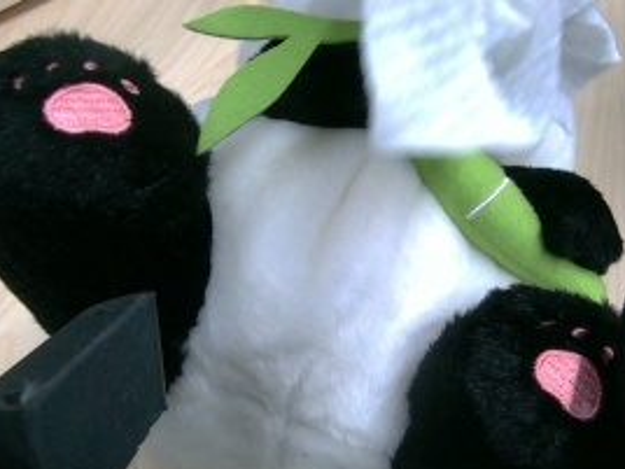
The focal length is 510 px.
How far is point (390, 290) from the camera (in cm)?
10.5
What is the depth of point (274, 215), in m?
0.113
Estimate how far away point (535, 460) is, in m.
0.087
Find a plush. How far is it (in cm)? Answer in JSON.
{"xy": [392, 353], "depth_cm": 10.3}
